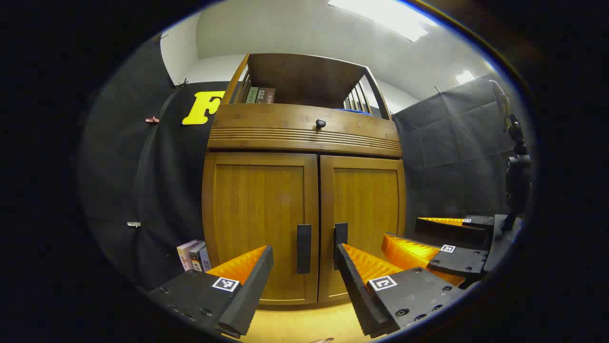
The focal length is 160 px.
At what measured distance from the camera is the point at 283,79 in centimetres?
67.2

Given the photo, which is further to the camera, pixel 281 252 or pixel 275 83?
pixel 275 83

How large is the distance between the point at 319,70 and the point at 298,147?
1.943 ft

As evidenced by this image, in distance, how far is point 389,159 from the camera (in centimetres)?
40.3

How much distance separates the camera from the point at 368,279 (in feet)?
0.223

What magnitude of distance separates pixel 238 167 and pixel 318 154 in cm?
20.3

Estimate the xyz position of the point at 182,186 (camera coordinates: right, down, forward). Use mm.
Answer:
(-672, 84, 651)

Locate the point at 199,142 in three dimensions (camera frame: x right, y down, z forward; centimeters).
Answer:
(-60.3, -20.7, 71.7)

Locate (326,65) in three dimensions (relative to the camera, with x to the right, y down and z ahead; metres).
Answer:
(0.117, -0.616, 0.571)

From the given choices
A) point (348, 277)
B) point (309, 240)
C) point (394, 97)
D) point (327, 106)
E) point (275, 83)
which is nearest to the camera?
point (348, 277)

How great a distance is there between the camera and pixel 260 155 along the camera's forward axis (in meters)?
0.349

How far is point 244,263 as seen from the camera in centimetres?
9.5

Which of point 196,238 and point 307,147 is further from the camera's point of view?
point 196,238

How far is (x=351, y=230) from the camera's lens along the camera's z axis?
0.352 metres

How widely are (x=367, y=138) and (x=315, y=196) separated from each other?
0.242 metres

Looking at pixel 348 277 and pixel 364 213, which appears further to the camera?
pixel 364 213

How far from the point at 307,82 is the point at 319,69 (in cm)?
12.2

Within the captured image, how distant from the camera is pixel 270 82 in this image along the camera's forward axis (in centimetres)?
68.6

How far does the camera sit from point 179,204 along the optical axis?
2.061 feet

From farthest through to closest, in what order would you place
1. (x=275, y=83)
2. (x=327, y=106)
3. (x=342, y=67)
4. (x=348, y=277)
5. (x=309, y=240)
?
(x=327, y=106)
(x=275, y=83)
(x=342, y=67)
(x=309, y=240)
(x=348, y=277)

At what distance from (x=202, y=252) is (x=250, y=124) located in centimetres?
52.0

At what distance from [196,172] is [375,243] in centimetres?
89.3

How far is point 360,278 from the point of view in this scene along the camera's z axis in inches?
2.83
